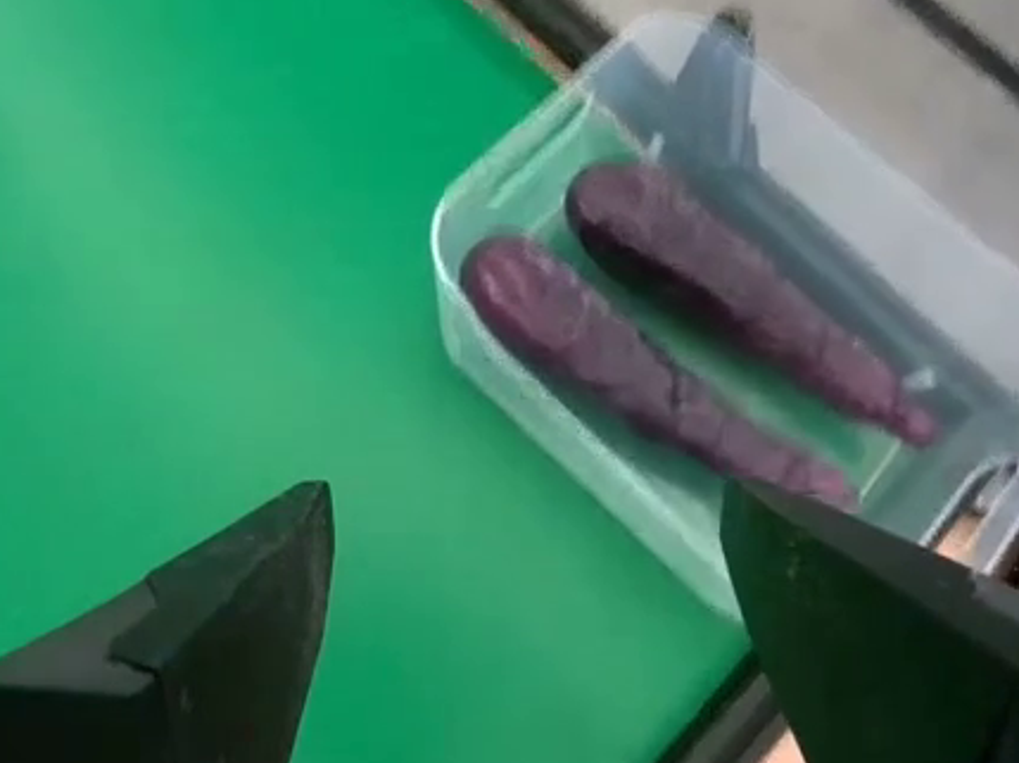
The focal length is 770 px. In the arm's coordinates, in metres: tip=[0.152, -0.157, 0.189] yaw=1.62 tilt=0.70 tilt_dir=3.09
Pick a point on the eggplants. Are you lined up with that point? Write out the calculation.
Eggplants: at (637, 369)
Going straight down, the gripper lands at: (427, 605)
Offset right in the image ≈ 0.072 m
Offset up in the image ≈ 0.080 m
Image right, in the arm's axes = (cos(yaw), sin(yaw)) = (cos(1.62), sin(1.62)) = (-0.049, 0.999)
Image up, in the arm's axes = (-sin(yaw), cos(yaw)) = (-0.999, -0.049)
Move = offset right · image right + offset up · image up = 0.072 · (-0.049, 0.999) + 0.080 · (-0.999, -0.049) = (-0.083, 0.068) m
Goal = tip + move = (0.152, -0.157) + (-0.083, 0.068) = (0.069, -0.089) m
Length of the move = √((-0.083)² + 0.068²) = 0.107 m
Lined up (within 0.02 m)? 0.107 ≥ 0.02, so no
